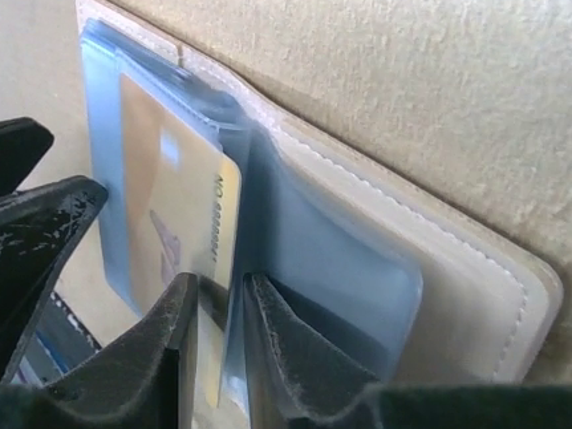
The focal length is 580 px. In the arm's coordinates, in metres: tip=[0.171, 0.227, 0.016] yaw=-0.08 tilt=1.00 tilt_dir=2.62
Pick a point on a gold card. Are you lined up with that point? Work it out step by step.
Gold card: at (182, 177)
Spot straight below the gripper: (251, 269)
Error right in the image ≈ -0.010 m
Error up in the image ≈ 0.027 m
Image right, in the arm's axes = (cos(yaw), sin(yaw)) = (cos(-0.08), sin(-0.08)) = (0.997, -0.080)
Image up, in the arm's axes = (-sin(yaw), cos(yaw)) = (0.080, 0.997)
Move = error right · image right + error up · image up = -0.010 · (0.997, -0.080) + 0.027 · (0.080, 0.997) = (-0.008, 0.028) m
Target = tip + move = (0.171, 0.227) + (-0.008, 0.028) = (0.163, 0.255) m
Distance to move = √((-0.008)² + 0.028²) = 0.029 m
Lined up (within 0.02 m)? 0.029 ≥ 0.02, so no
